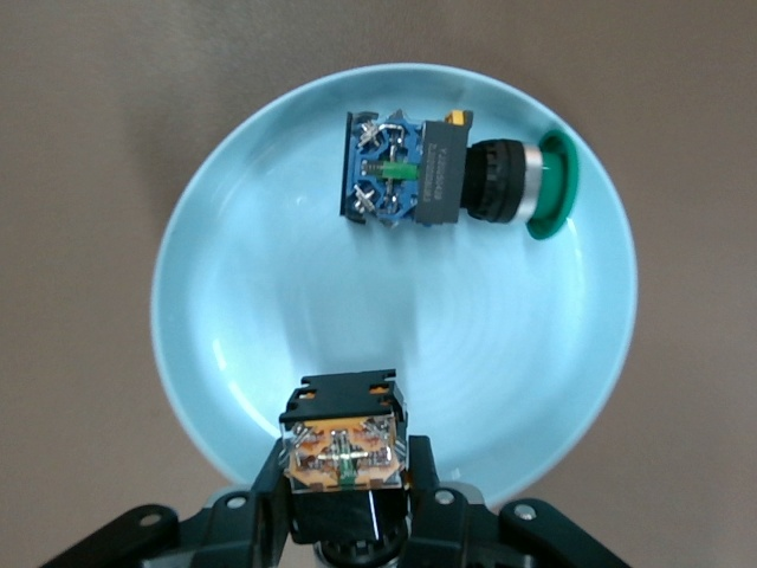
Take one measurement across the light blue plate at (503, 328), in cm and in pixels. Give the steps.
Real size ≈ 18.1 cm
Edges: (159, 258), (635, 298)
Size in the image = √((635 − 159)² + (298 − 258)²) = 478 px
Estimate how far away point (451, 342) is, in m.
0.20
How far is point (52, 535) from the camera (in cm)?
20.1
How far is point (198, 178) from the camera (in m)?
0.15
